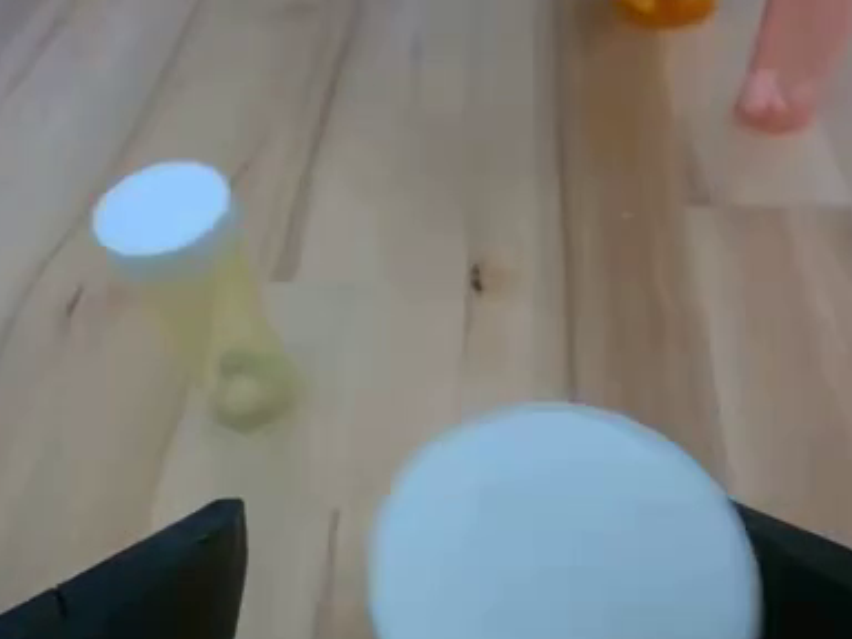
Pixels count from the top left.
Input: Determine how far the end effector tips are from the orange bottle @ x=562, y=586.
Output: The orange bottle @ x=562, y=586 is 1.2 inches away.
